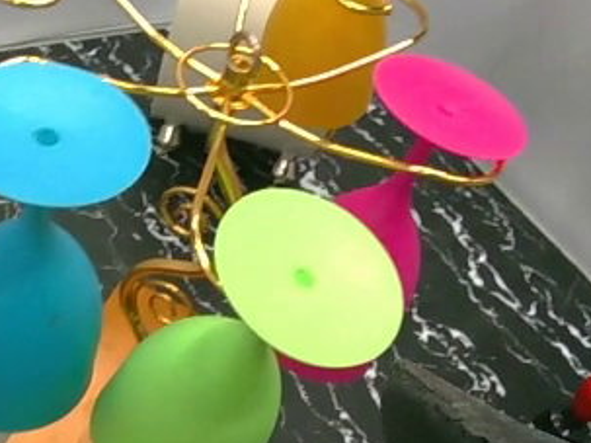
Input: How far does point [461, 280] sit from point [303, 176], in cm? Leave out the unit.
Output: 19.5
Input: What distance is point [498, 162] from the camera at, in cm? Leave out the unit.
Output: 34.7
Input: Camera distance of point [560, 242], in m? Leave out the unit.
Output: 0.915
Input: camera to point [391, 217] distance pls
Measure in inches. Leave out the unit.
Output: 15.6
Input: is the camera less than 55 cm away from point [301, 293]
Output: Yes.
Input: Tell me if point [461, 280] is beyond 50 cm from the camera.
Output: Yes.
